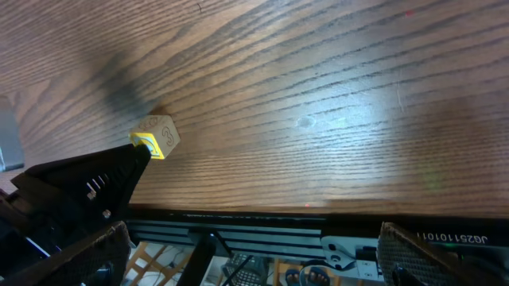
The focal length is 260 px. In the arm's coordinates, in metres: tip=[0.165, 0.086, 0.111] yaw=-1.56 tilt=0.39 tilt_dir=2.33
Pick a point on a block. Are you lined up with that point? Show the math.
Block: pixel (154, 133)
Spot straight below the gripper: (302, 87)
Error right in the image ≈ -0.118 m
Error up in the image ≈ -0.050 m
Image right, in the arm's axes = (cos(yaw), sin(yaw)) = (cos(-1.56), sin(-1.56)) = (0.011, -1.000)
Image up, in the arm's axes = (-sin(yaw), cos(yaw)) = (1.000, 0.011)
Move = error right × image right + error up × image up = -0.118 × (0.011, -1.000) + (-0.050) × (1.000, 0.011) = (-0.051, 0.117) m
Target = tip + move = (0.165, 0.086) + (-0.051, 0.117) = (0.114, 0.203) m
Length of the move = √((-0.051)² + 0.117²) = 0.128 m
Lined up (within 0.02 m)? 0.128 ≥ 0.02, so no
